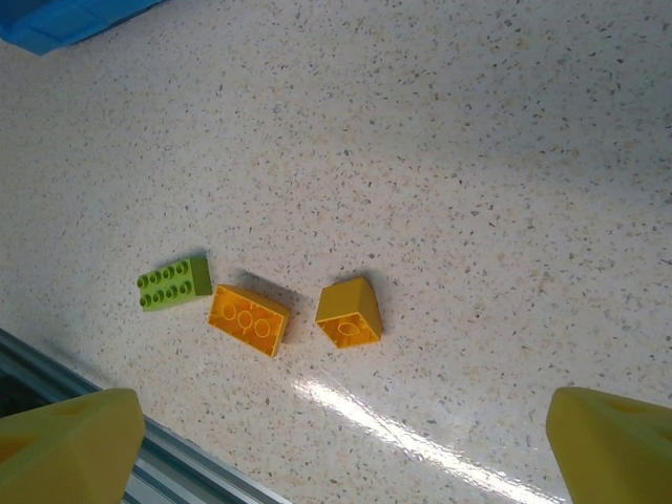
Input: In the camera image, which one lacks the other on its right side: the small orange brick at (349,312) or the long orange brick at (248,321)?
Output: the small orange brick
Input: Would shifting the small orange brick at (349,312) to the right, in the camera's view, reduce its clearance from the long orange brick at (248,321)?
Output: no
Input: To move the green brick at (174,284) off the picture by the shortest route, should it be slid left or right?
Output: left
